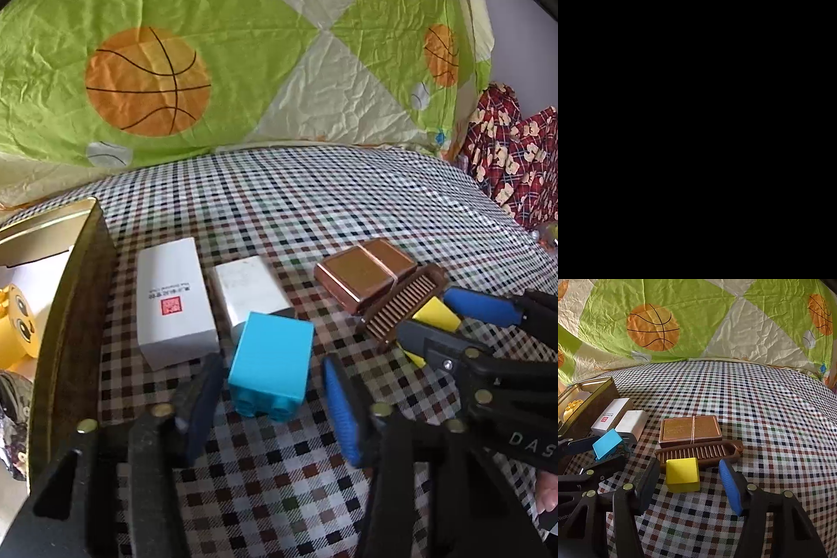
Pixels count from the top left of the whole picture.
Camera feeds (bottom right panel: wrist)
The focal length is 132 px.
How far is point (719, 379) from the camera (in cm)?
27.8
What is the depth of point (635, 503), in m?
0.063
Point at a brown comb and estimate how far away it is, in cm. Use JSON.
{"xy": [700, 450], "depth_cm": 14.2}
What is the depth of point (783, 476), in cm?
11.7
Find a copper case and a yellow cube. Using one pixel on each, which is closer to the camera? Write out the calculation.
Copper case: at (690, 429), depth ≈ 15.8 cm
Yellow cube: at (682, 474), depth ≈ 10.8 cm
Comparison: 10.8 < 15.8
Closer: yellow cube
